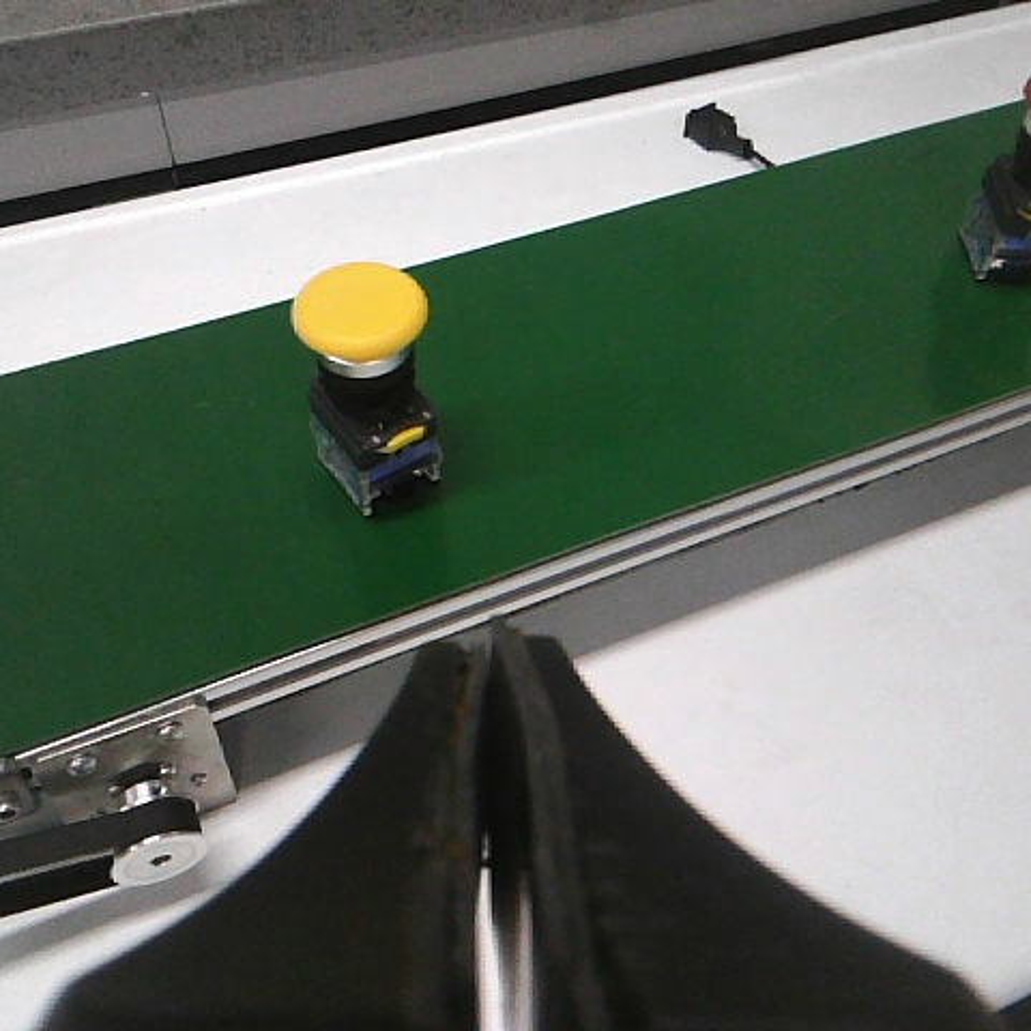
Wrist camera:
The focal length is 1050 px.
Query: What's the grasp width for the yellow button @ 364,310?
Result: ~36 millimetres
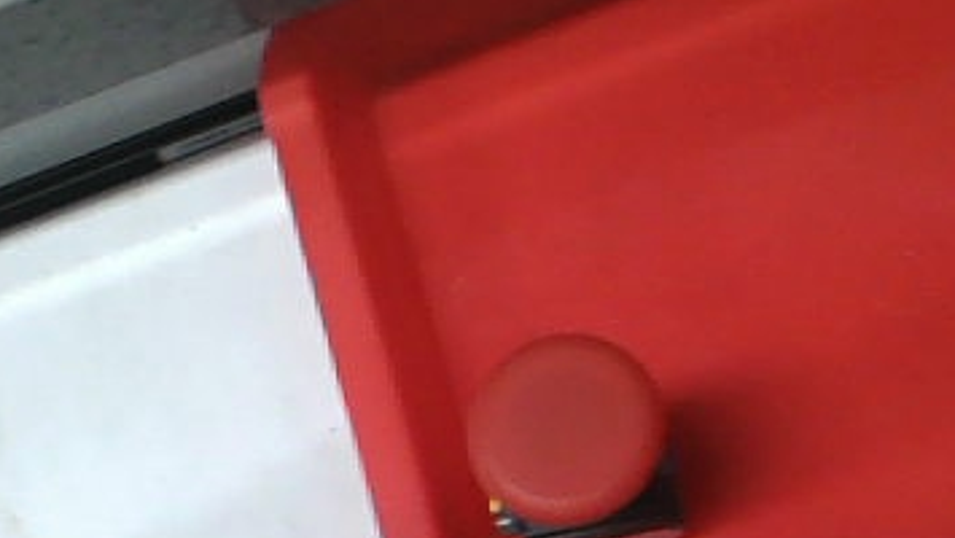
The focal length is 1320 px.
Query: What's the grasp width for the red-capped button @ 568,423?
Result: ~37 millimetres
